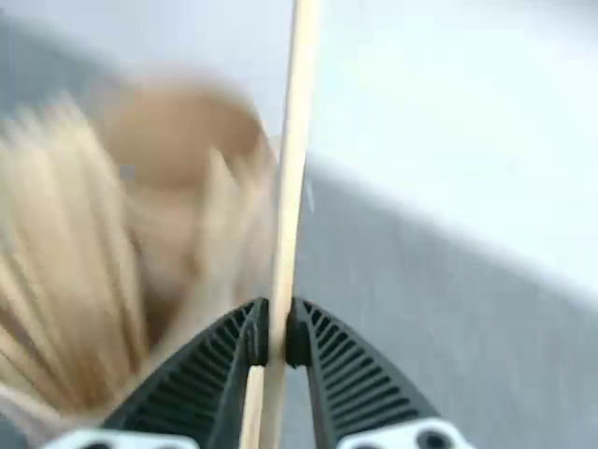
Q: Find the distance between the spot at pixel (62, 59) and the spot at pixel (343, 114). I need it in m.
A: Around 0.293m.
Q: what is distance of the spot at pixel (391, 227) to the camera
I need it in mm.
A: 408mm.
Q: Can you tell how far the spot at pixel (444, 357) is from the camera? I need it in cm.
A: Approximately 33.5cm.
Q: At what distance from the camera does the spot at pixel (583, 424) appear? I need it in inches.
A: Depth: 12.8in.
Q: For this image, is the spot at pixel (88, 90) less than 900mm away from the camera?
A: yes
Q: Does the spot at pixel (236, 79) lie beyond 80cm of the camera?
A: no
